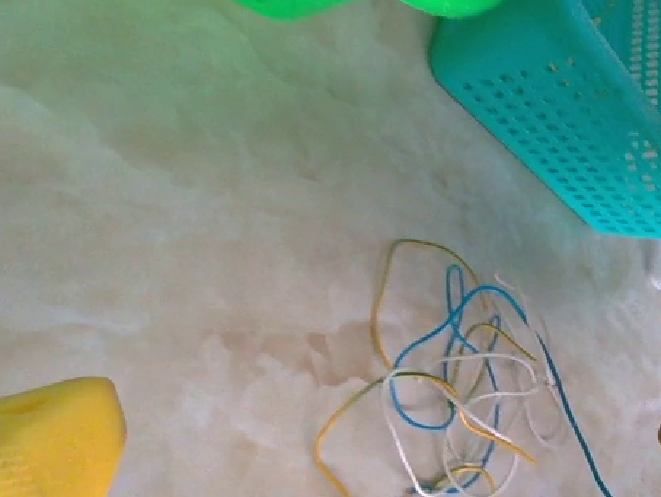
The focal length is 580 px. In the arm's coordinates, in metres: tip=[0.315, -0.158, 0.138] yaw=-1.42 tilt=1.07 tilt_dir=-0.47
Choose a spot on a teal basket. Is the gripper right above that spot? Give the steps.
Teal basket: at (613, 72)
Spot straight below the gripper: (113, 405)
Offset right in the picture: about 0.134 m
Offset up in the picture: about 0.129 m
Picture right, in the arm's axes = (cos(yaw), sin(yaw)) = (cos(-1.42), sin(-1.42)) = (0.150, -0.989)
Picture up, in the arm's axes = (-sin(yaw), cos(yaw)) = (0.989, 0.150)
Move = offset right * picture right + offset up * picture up = 0.134 * (0.150, -0.989) + 0.129 * (0.989, 0.150) = (0.148, -0.113) m
New position = tip + move = (0.315, -0.158) + (0.148, -0.113) = (0.463, -0.271) m
Distance to move = sqrt(0.148^2 + (-0.113)^2) = 0.186 m
Lined up (within 0.02 m)? 0.186 >= 0.02, so no
